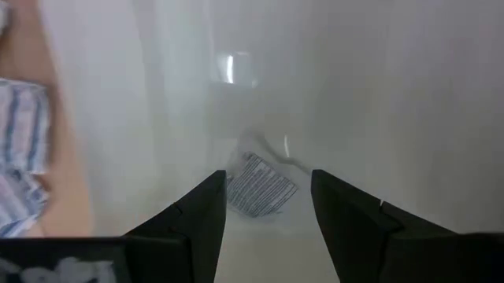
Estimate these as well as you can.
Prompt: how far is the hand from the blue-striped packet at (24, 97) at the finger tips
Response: about 15.5 centimeters

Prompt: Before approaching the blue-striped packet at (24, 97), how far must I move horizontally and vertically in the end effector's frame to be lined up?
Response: 14.3 centimeters to the left, 2.7 centimeters up

